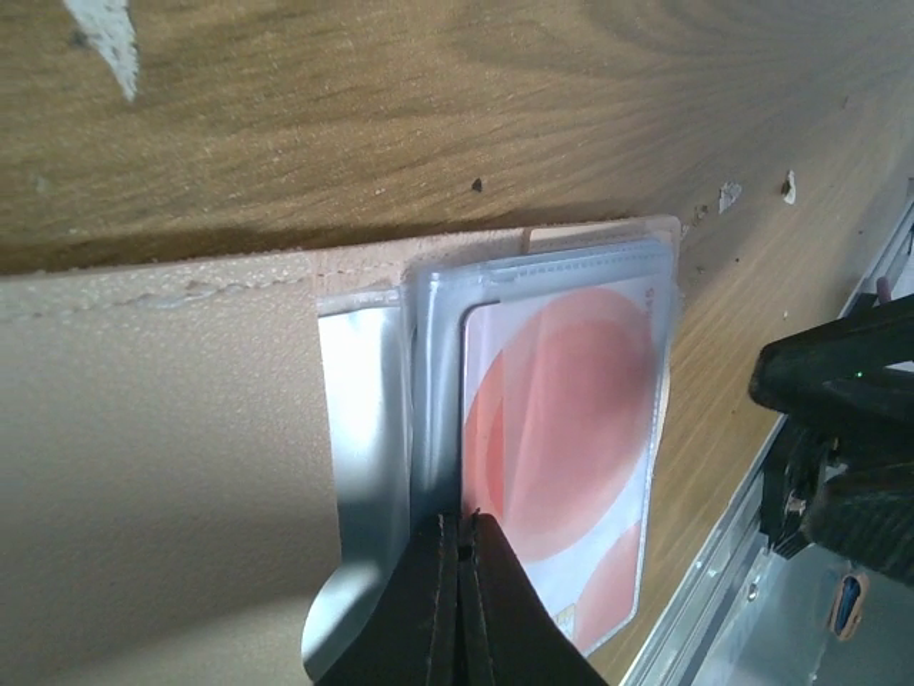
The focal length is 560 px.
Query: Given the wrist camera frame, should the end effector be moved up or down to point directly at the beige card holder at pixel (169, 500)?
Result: Up
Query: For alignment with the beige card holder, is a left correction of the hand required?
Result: Yes
